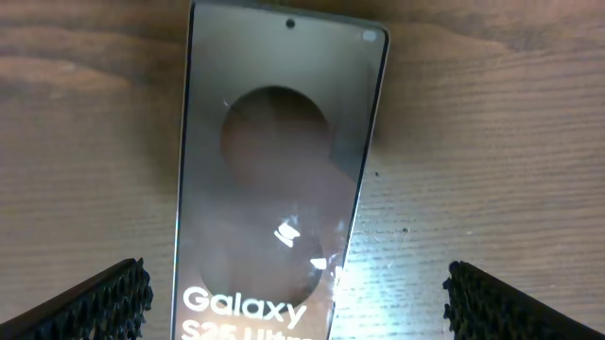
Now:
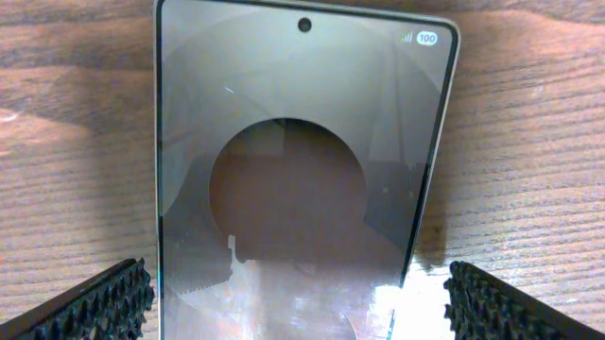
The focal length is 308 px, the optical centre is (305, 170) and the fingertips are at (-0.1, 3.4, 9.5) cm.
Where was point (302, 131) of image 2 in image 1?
[287, 95]
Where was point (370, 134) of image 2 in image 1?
[332, 98]
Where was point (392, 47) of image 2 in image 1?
[347, 41]
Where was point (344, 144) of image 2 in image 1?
[314, 104]
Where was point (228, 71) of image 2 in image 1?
[236, 54]
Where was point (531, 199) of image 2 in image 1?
[441, 156]
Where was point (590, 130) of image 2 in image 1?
[478, 110]
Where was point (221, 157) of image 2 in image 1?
[230, 113]
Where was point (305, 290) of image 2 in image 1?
[286, 212]
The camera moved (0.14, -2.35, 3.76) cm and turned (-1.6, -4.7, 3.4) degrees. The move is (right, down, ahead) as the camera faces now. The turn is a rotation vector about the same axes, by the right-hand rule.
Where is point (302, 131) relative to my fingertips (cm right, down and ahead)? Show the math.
In image 1: (287, 95)
Lens distortion: small
With the camera's turn undone = (287, 95) rotated by (1.6, 4.7, -3.4) degrees = (308, 86)
Parallax in y = 86 - 131 = -45 px
Pixels from centre = 86 - 170 = -84 px
Depth = (focal length × move down - pixels from centre × move ahead) / parallax = (308 × (-2.35) - (-84) × 3.76) / (-45) = (-723.8 - (-315.84)) / (-45) = -407.96 / (-45) = 9.1 cm
Right of the camera = (x - centre x) × depth / focal length = (302 - 305) × 9.1 / 308 = -0.1 cm
Down from the camera = (y - centre y) × depth / focal length = (131 - 170) × 9.1 / 308 = -1.2 cm
Offset = (right, down, depth) - fingertips = (-0.1, -1.2, 9.1) - (-0.1, 3.4, 9.5) = (0.0, -4.6, -0.4) cm
Between the fingers? no
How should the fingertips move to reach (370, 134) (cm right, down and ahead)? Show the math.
In image 1: (332, 98)
Lens distortion: small
With the camera's turn undone = (332, 98) rotated by (1.6, 4.7, -3.4) degrees = (353, 86)
Parallax in y = 86 - 134 = -48 px
Pixels from centre = 86 - 170 = -84 px
Depth = (focal length × move down - pixels from centre × move ahead) / parallax = (308 × (-2.35) - (-84) × 3.76) / (-48) = (-723.8 - (-315.84)) / (-48) = -407.96 / (-48) = 8.5 cm
Right of the camera = (x - centre x) × depth / focal length = (370 - 305) × 8.5 / 308 = 1.8 cm
Down from the camera = (y - centre y) × depth / focal length = (134 - 170) × 8.5 / 308 = -1.0 cm
Offset = (right, down, depth) - fingertips = (1.8, -1.0, 8.5) - (-0.1, 3.4, 9.5) = (1.9, -4.4, -1.0) cm
Between the fingers? no
